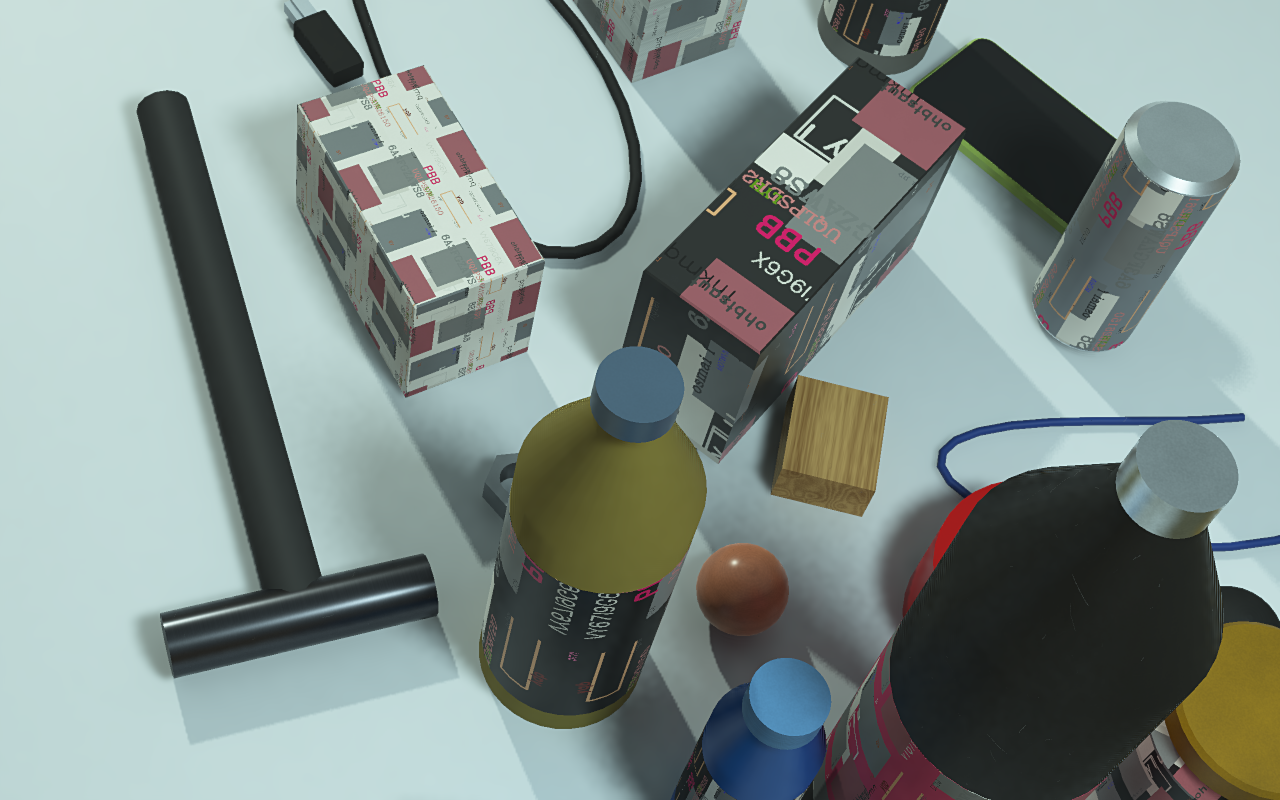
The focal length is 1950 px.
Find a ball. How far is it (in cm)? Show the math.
Pixel: (742, 589)
Opposite edges: (696, 589), (788, 589)
Span in pixels = 788 − 696 = 92 px
Real span ≈ 3.9 cm
Distance from the camera = focal length × real span ÷ span in pixels = 1950 × 3.9 ÷ 92 = 82.7 cm
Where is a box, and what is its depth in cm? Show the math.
Pixel: (416, 229)
Opposite edges: (341, 91), (494, 363)
Span in pixels = √((494 − 341)² + (363 − 91)²) = 312 px
Real span ≈ 14.0 cm
Distance from the camera = focal length × real span ÷ span in pixels = 1950 × 14.0 ÷ 312 = 87.5 cm
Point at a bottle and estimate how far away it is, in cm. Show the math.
Pixel: (762, 738)
Opposite edges: (710, 717), (818, 769)
Span in pixels = √((818 − 710)² + (769 − 717)²) = 120 px
Real span ≈ 4.4 cm
Distance from the camera = focal length × real span ÷ span in pixels = 1950 × 4.4 ÷ 120 = 71.5 cm
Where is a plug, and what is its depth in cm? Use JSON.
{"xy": [324, 43], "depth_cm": 96.9}
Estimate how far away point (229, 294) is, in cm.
86.9
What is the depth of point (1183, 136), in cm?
85.9
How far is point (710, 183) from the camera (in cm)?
97.6
